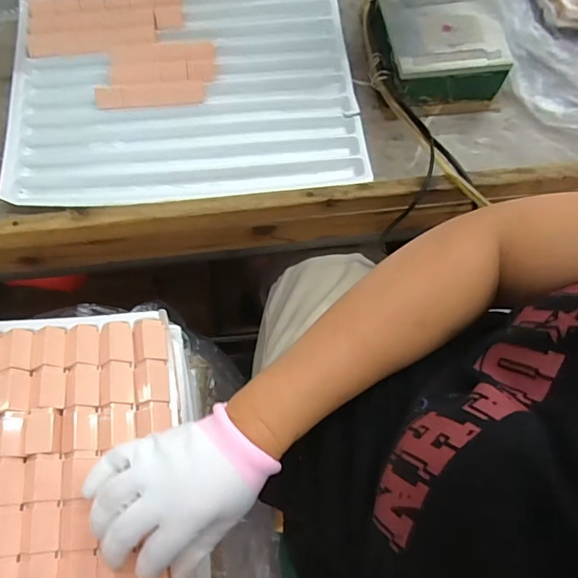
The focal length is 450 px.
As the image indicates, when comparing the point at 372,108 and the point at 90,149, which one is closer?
the point at 90,149

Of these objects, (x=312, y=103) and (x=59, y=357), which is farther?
(x=312, y=103)

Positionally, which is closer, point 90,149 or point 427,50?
point 90,149

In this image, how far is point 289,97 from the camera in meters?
0.559

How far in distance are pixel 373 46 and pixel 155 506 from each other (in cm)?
54.4

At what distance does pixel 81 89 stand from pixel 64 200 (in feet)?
0.492

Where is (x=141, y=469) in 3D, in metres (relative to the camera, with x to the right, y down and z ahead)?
(-0.099, 0.122, 0.280)

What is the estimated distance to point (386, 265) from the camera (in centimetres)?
34.3

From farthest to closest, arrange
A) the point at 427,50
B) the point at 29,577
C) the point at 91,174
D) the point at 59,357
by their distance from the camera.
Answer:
the point at 427,50, the point at 91,174, the point at 59,357, the point at 29,577

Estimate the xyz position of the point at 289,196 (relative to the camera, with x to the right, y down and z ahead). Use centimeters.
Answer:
(-0.3, -9.2, 48.5)

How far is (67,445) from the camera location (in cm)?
33.9

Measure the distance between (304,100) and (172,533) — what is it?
18.95 inches

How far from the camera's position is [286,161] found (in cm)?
51.9

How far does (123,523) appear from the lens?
26.4 cm

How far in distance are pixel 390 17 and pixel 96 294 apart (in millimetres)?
774

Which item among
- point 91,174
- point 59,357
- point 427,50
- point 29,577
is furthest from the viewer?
point 427,50

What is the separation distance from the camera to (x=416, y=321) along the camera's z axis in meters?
0.324

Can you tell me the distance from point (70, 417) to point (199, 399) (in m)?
0.260

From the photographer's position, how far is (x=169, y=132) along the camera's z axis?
1.693 feet

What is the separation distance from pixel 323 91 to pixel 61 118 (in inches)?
11.99

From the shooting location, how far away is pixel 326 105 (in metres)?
0.560

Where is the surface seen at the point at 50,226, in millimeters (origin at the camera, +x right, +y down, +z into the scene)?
(-241, -61, 432)

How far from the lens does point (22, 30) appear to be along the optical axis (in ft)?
1.776
